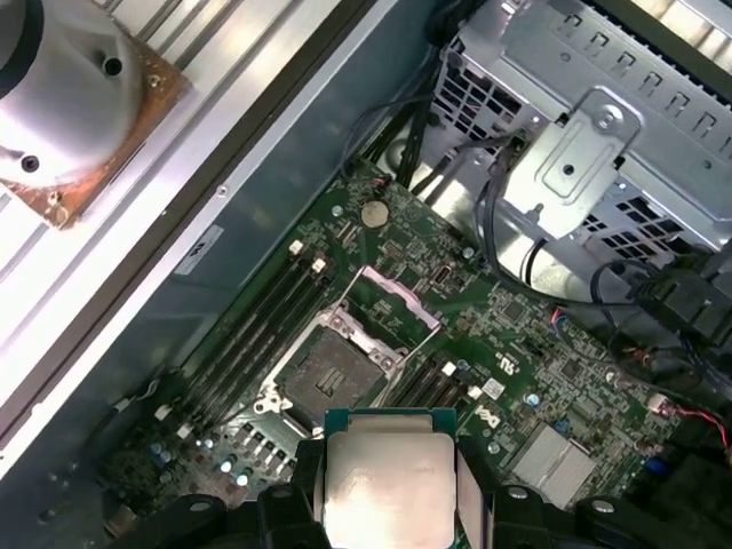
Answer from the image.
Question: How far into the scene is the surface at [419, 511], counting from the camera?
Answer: 5.8 in.

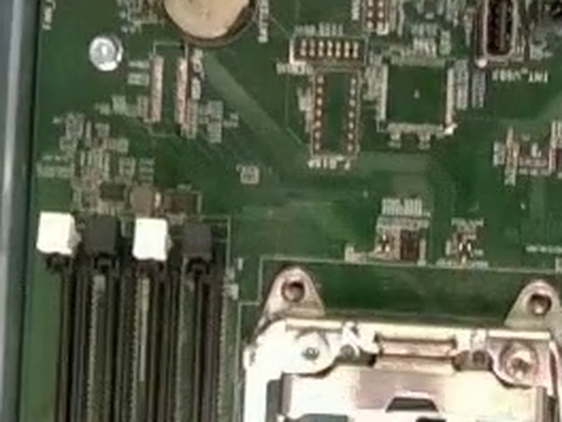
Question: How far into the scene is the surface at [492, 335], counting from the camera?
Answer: 7.4 in.

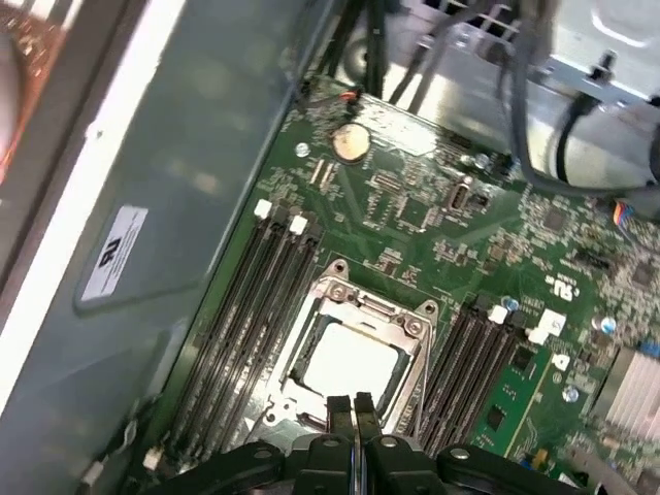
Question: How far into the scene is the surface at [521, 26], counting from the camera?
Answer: 6.4 in.

